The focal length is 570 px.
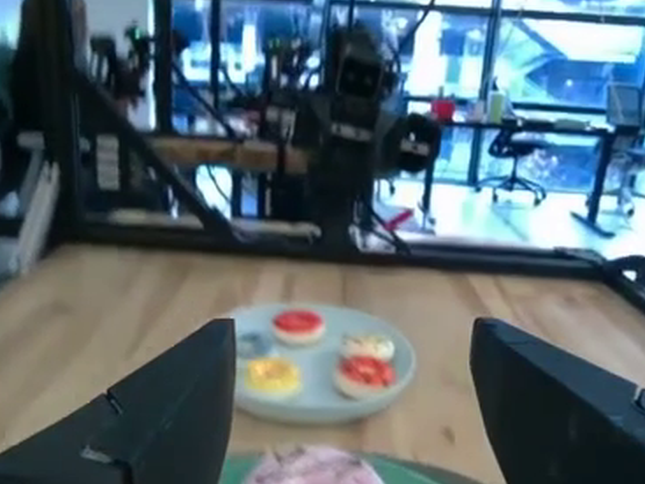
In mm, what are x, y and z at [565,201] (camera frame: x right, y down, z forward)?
(1898, -314, 4520)

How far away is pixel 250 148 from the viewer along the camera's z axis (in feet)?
5.663

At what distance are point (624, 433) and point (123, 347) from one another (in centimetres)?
49.5

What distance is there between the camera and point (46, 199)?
28.27 inches

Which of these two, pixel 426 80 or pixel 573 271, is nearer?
pixel 573 271

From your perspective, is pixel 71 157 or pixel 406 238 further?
pixel 406 238

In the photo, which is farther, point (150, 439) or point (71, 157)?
point (71, 157)

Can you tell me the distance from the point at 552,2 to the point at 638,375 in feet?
14.026

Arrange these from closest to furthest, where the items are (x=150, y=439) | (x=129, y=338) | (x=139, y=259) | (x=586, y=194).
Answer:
(x=150, y=439)
(x=129, y=338)
(x=139, y=259)
(x=586, y=194)

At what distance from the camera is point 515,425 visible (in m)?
0.092

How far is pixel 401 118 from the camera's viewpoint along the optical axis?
57.9cm

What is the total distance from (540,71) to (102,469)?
4.690 meters

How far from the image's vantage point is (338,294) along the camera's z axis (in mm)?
665

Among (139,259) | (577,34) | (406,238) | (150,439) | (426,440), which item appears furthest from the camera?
(577,34)

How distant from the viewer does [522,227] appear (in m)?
4.033

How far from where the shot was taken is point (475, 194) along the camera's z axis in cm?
481.3

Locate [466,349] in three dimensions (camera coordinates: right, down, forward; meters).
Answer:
(0.138, 0.103, 0.551)

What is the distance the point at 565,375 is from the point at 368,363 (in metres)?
0.394

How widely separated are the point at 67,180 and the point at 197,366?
0.738 meters

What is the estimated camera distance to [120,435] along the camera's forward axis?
0.063 meters

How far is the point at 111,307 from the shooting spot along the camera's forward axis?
58.9 centimetres

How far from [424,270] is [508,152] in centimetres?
400.8

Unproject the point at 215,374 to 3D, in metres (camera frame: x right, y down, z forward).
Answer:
(-0.016, 0.019, 0.084)
